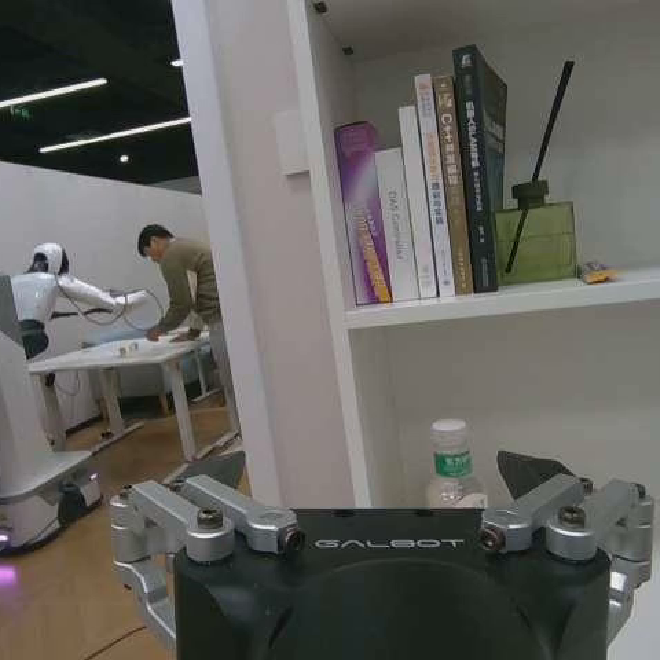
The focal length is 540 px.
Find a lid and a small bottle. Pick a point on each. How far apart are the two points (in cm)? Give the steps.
Lid: at (447, 432), depth ≈ 60.2 cm
Small bottle: at (454, 488), depth ≈ 60.7 cm
Offset across the image ≈ 6.5 cm
Depth offset = 60.7 − 60.2 = 0.5 cm
Distance = √(offset across the image² + depth offset²) = √(6.5² + 0.5²) = 6.5 cm
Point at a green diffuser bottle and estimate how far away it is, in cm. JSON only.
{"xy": [549, 248], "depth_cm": 63.5}
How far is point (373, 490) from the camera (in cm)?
63.6
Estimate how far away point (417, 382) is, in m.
0.829
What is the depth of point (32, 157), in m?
5.919
